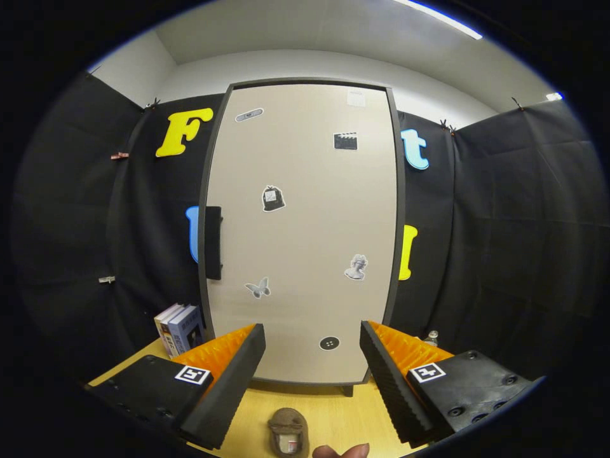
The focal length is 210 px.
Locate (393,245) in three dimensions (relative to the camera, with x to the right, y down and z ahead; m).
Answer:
(0.157, 0.033, 0.345)

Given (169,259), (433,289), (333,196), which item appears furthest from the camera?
(433,289)

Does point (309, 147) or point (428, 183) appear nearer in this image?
point (309, 147)

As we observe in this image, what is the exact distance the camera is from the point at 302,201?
356 mm

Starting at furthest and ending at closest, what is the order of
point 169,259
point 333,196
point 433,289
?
point 433,289 → point 169,259 → point 333,196

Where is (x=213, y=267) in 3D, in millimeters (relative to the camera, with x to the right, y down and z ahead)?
(-174, 82, 362)

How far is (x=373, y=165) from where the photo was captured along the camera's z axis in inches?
13.58

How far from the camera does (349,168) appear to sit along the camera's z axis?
34.9 centimetres

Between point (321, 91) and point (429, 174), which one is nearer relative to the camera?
point (321, 91)

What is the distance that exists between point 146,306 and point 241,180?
3.209 feet

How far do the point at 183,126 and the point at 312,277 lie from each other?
1.040 m

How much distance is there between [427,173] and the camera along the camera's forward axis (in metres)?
0.971

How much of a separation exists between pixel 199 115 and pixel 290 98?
75.6 cm

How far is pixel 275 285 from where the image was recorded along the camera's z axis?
362 mm

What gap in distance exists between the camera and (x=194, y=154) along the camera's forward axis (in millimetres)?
816

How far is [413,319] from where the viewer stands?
3.286 feet

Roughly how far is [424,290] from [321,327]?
0.926m

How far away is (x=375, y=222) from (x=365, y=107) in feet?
0.891

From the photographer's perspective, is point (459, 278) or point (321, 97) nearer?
point (321, 97)

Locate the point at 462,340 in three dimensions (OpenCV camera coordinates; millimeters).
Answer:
(856, 684, 722)

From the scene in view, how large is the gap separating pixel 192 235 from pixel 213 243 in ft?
1.843

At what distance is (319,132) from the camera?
0.352 m

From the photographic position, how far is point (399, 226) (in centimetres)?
34.3
